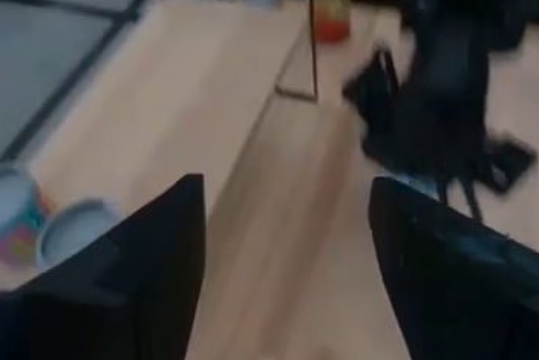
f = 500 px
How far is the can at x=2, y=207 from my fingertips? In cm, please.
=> ~34.9 cm
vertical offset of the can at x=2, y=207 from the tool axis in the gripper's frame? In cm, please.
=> down: 14.3 cm
